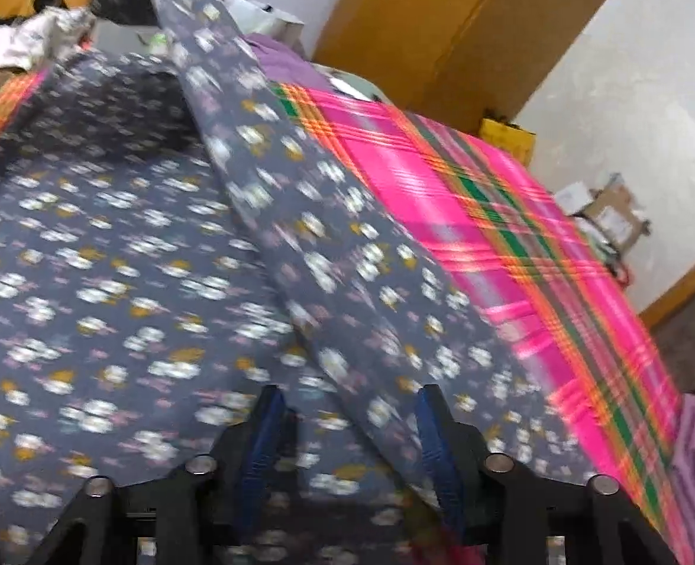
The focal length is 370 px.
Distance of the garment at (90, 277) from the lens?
Around 12.1 centimetres.
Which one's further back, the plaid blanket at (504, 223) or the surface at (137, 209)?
The plaid blanket at (504, 223).
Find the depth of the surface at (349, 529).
Around 10.4 centimetres.
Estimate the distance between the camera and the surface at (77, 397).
Around 9.2 centimetres.
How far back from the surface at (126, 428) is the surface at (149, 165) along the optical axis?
Around 7.9 centimetres.
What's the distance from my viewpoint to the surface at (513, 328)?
Around 23.0 centimetres.
